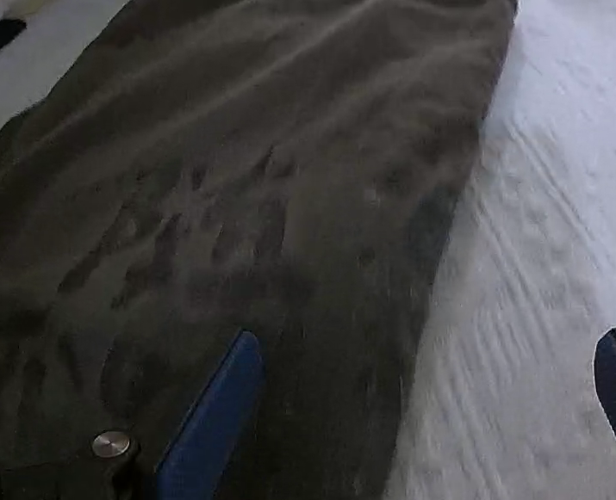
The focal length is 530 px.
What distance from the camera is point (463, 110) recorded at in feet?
0.590

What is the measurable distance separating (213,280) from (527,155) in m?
0.124

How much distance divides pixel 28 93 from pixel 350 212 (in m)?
0.255

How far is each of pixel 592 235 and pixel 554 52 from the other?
111 mm

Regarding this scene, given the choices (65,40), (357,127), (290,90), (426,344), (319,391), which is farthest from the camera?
(65,40)

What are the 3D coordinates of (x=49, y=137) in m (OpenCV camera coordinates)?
(-0.117, -0.045, 0.213)

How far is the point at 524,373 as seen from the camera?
0.459ft

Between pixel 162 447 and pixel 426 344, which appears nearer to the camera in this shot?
pixel 162 447

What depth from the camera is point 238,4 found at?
262 mm

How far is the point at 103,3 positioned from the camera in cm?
35.7

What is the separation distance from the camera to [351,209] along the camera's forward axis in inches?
6.20

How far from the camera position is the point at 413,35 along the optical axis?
20.9 cm

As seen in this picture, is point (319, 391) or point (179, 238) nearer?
point (319, 391)

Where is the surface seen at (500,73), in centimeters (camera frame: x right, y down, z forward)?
(7.8, -7.2, 19.9)

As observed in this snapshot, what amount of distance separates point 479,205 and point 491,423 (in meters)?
0.078

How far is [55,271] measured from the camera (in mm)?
170

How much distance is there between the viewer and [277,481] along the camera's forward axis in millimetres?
122

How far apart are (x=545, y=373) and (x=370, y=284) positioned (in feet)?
0.185

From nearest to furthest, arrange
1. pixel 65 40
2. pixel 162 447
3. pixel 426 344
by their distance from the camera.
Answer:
pixel 162 447, pixel 426 344, pixel 65 40

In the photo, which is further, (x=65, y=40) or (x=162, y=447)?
(x=65, y=40)

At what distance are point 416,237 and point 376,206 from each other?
15mm

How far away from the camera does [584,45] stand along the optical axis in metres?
0.221

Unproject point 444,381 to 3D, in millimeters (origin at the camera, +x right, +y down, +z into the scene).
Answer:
(38, 38, 145)
